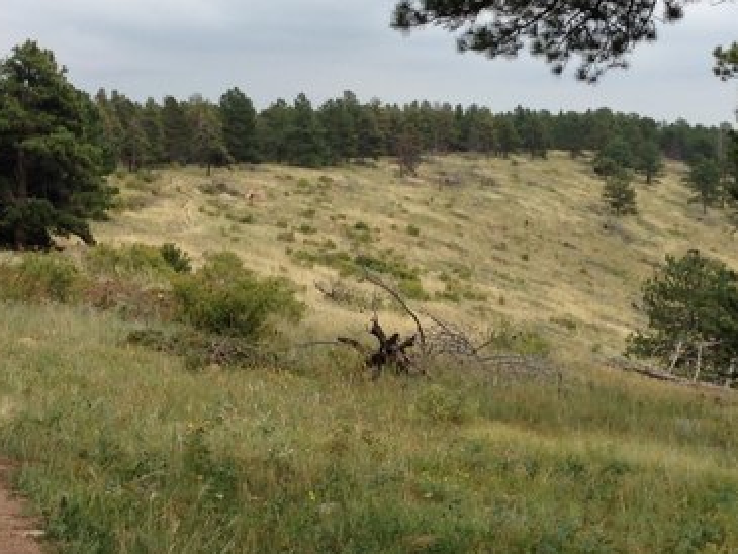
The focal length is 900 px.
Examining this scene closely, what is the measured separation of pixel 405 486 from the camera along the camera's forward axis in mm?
7732

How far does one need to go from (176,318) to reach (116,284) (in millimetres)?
3370

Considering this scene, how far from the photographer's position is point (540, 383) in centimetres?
1539

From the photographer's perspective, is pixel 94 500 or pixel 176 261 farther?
pixel 176 261

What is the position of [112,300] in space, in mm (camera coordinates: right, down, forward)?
(-5469, 509, 18842)

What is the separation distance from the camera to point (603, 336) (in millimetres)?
41665

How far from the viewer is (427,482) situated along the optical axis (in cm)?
782

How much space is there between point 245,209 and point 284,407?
151ft

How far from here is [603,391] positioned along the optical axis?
50.8 feet

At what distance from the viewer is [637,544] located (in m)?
6.65

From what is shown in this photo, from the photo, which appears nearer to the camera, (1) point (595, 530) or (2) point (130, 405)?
(1) point (595, 530)

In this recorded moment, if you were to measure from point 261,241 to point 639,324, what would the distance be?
22809 mm

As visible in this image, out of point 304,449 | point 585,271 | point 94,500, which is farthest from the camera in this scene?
point 585,271

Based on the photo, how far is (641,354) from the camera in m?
36.1

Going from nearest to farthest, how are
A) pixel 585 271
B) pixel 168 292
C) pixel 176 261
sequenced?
pixel 168 292, pixel 176 261, pixel 585 271

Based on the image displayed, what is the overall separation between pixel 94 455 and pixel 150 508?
1.78m

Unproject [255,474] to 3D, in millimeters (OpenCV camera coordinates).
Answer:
(-954, 1658, 7423)

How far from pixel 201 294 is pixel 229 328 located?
1.03 meters

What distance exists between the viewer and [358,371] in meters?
14.0

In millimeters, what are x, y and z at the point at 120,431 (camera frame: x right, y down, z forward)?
(-2363, 1472, 8361)

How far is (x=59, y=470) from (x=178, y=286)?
1097 cm

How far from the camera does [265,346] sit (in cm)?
1494

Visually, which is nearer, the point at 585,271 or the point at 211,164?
the point at 585,271
